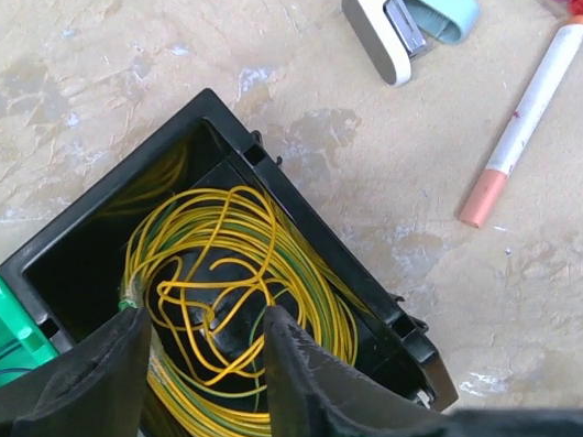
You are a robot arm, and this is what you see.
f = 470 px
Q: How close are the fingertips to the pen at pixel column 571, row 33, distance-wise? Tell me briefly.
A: 24.7 cm.
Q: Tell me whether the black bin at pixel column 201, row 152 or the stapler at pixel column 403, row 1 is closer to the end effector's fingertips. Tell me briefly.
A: closer: the black bin
